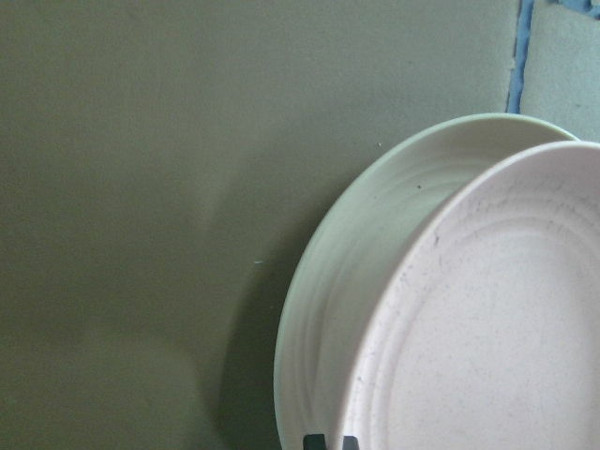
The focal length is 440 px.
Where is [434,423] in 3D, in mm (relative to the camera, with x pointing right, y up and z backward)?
(60, -88, -196)

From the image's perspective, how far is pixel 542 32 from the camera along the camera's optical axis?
0.243 metres

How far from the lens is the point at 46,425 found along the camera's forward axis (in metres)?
0.174

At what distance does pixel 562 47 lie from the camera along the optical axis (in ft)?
0.817

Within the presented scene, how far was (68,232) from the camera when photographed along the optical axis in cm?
17.2

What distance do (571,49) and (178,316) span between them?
0.856 ft

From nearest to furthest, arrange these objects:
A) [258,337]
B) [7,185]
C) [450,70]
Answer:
[7,185]
[258,337]
[450,70]

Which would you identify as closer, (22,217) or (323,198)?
(22,217)

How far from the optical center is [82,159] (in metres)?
0.171

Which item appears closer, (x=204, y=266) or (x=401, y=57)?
(x=204, y=266)

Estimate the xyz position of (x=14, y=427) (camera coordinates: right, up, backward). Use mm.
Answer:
(-113, -79, -170)

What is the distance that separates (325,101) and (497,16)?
0.112 meters

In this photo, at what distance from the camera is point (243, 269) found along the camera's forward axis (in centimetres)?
19.6

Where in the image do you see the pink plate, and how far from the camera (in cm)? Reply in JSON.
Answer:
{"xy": [487, 329], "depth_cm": 20.5}

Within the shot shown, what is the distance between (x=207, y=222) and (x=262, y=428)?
101 mm

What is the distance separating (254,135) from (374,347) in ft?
0.345

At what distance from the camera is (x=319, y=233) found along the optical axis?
0.202m

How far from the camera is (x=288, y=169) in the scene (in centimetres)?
19.9
